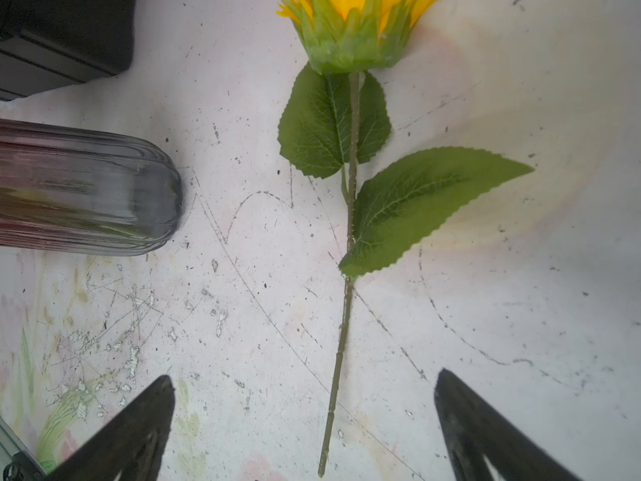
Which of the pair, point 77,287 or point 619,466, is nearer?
point 619,466

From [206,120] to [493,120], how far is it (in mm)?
219

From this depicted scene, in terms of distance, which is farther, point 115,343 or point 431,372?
point 115,343

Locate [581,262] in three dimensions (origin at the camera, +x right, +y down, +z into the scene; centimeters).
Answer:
(12.1, 1.0, 13.6)

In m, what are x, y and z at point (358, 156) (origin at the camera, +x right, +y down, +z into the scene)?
(0.023, -0.049, 0.169)

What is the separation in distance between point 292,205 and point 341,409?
5.46 inches

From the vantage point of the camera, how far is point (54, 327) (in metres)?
0.370

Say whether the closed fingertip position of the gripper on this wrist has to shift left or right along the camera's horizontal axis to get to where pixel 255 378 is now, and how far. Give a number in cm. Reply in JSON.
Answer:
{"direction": "left", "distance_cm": 4.8}

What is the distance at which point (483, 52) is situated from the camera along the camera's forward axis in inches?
5.85

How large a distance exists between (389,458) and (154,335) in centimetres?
24.1

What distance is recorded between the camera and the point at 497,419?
0.248 ft

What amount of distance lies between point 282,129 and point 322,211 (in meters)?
0.058

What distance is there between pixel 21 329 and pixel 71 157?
466 mm

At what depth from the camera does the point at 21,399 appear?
0.426 meters

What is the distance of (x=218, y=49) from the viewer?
8.98 inches

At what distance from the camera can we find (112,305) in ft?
1.001

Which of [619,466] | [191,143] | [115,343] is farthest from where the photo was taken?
[115,343]

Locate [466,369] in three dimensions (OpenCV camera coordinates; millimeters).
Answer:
(80, 66, 157)

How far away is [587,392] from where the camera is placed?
0.137 metres

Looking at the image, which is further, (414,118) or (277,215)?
(277,215)

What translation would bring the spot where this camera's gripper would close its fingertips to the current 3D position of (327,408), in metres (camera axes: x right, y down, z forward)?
(0.010, 0.062, 0.097)

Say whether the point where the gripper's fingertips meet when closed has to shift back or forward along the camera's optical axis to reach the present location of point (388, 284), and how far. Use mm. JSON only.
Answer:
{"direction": "forward", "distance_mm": 78}

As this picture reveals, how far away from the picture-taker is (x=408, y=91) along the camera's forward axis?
165 millimetres

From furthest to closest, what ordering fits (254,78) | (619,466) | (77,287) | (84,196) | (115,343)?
(77,287), (115,343), (254,78), (84,196), (619,466)

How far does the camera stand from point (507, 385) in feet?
0.490

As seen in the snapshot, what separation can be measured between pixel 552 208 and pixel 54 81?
522 mm

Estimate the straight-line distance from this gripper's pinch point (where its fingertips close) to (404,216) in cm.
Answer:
8.0
